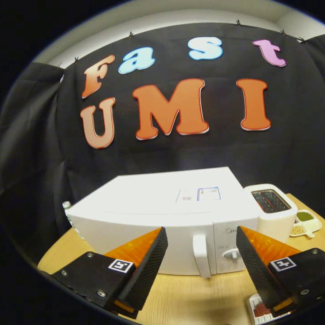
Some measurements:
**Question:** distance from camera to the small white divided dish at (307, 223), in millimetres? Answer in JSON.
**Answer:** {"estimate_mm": 244}

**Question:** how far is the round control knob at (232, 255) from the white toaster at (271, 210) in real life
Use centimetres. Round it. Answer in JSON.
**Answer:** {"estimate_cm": 16}

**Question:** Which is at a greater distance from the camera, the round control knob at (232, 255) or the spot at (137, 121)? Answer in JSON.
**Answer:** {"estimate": "spot at (137, 121)"}

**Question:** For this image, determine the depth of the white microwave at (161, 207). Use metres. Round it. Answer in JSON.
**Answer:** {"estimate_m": 0.24}

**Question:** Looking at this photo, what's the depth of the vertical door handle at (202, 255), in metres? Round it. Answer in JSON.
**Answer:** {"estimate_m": 0.17}

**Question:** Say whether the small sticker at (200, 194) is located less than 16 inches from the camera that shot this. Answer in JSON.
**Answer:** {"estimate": true}

